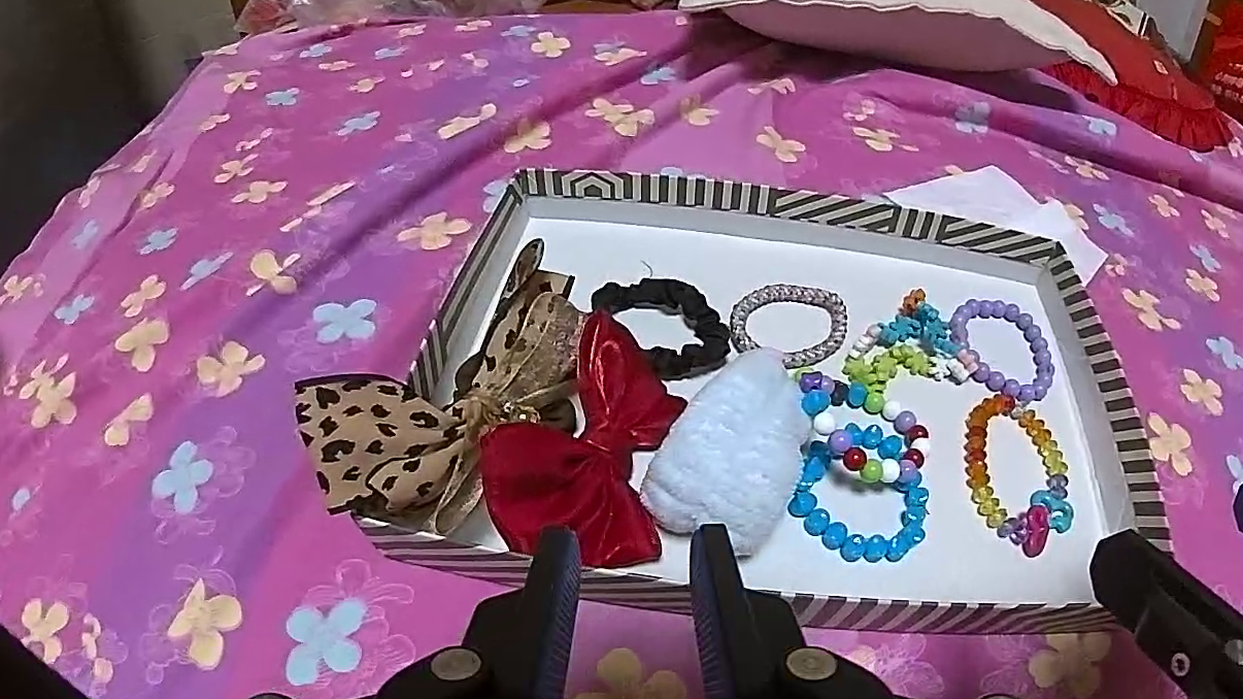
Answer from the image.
What would you say the width of the white fluffy scrunchie at x=726, y=464 is?
Answer: I'd estimate 4.6 cm.
How much distance separates the camera from the white fluffy scrunchie at x=726, y=464?
Answer: Roughly 21.5 cm from the viewpoint.
Which is the far one, the red bow at x=542, y=478 or the pink flowered sheet at x=393, y=129?
Answer: I think the pink flowered sheet.
What depth does the camera see the leopard bow at x=393, y=455 at?
Answer: Roughly 21.3 cm.
